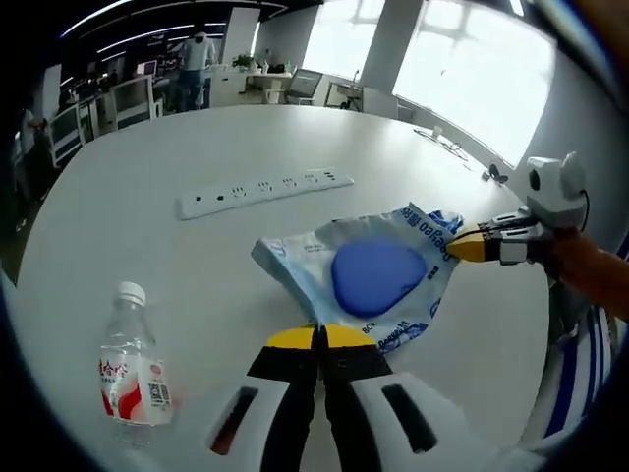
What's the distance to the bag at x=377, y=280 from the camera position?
Approximately 15.5 centimeters.

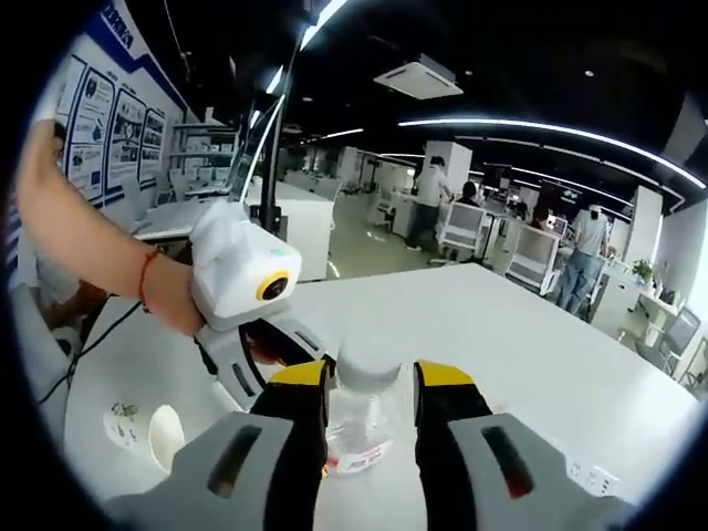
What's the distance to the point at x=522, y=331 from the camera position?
Approximately 43.7 centimeters.

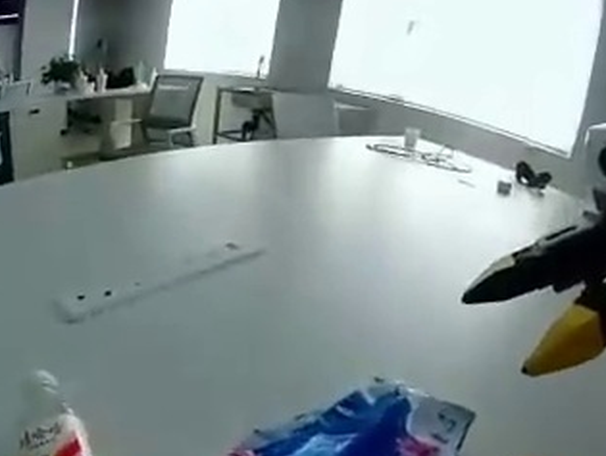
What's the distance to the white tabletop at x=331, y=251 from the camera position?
Approximately 59.9 centimeters.

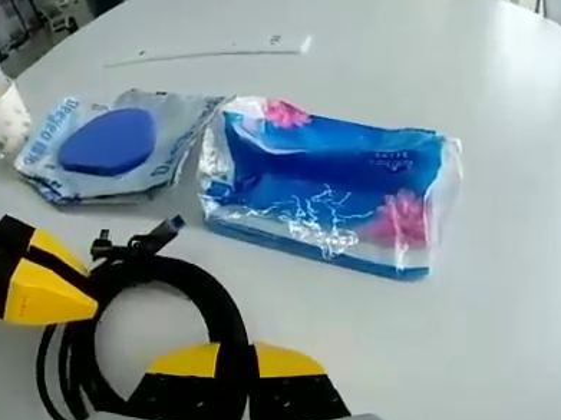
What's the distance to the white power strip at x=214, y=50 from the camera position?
Approximately 31.6 centimeters.

